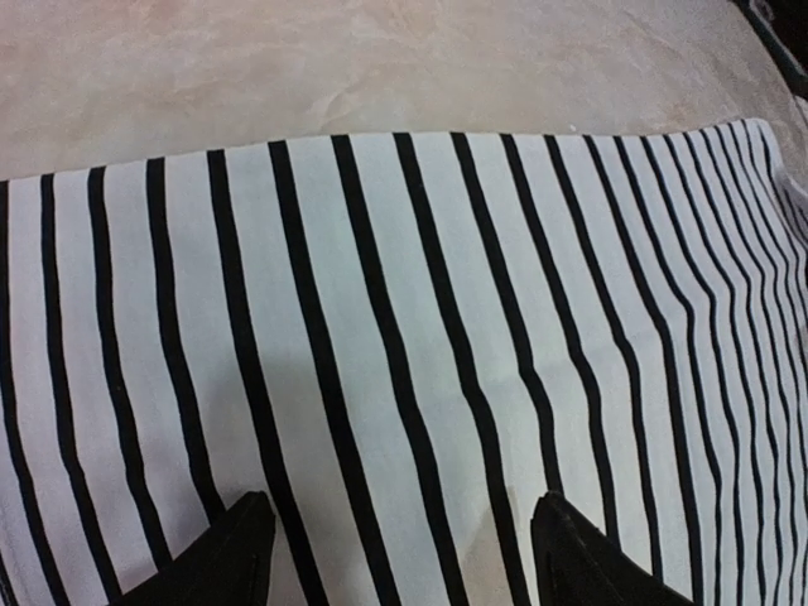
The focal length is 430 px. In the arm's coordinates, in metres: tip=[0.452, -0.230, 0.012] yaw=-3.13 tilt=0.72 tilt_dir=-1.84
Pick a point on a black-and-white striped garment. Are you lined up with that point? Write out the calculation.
Black-and-white striped garment: pixel (405, 335)
Spot straight below the gripper: (391, 508)
Error right in the image: about 0.004 m
Error up in the image: about 0.047 m
Image right, in the arm's axes = (cos(yaw), sin(yaw)) = (cos(-3.13), sin(-3.13)) = (-1.000, -0.012)
Image up, in the arm's axes = (-sin(yaw), cos(yaw)) = (0.012, -1.000)
Move = error right * image right + error up * image up = 0.004 * (-1.000, -0.012) + 0.047 * (0.012, -1.000) = (-0.003, -0.047) m
Target = tip + move = (0.452, -0.230) + (-0.003, -0.047) = (0.449, -0.277) m
Length of the move = sqrt((-0.003)^2 + (-0.047)^2) = 0.047 m
Lined up (within 0.02 m)? 0.047 >= 0.02, so no
